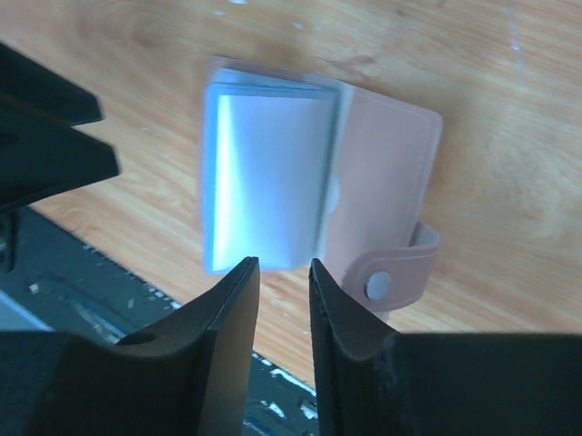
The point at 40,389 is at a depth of 31 millimetres.
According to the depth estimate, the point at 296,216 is 214 millimetres from the camera.
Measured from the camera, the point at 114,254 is 317 millimetres away.
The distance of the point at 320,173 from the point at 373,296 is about 79 millimetres.
